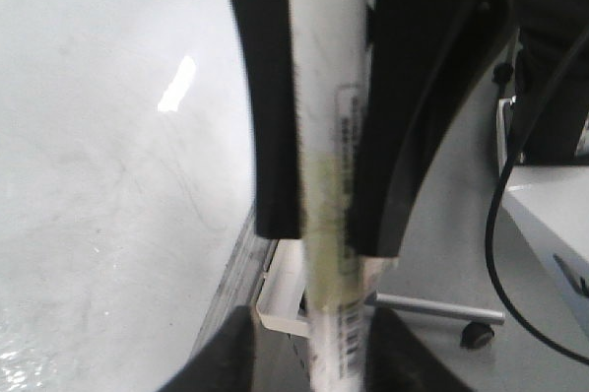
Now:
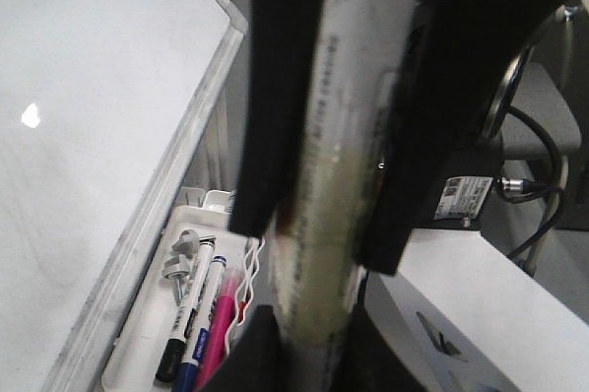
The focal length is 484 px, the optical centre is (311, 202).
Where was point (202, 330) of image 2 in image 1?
hidden
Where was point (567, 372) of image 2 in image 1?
out of view
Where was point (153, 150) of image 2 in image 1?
hidden
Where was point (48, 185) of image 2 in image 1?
[200, 147]
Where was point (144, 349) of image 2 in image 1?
[287, 282]
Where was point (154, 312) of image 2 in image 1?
[294, 251]
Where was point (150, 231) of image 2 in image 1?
hidden
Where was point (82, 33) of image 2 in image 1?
[216, 6]
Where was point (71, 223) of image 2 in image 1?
[219, 178]
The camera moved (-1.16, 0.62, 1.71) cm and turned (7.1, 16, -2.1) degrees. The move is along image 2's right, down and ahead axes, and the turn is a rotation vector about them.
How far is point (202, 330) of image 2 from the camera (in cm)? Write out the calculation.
In image 1: hidden, so can't triangulate
Estimated depth: about 41.5 cm
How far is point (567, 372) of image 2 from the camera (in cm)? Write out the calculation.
In image 1: out of view, so can't triangulate
Estimated depth: about 40.7 cm
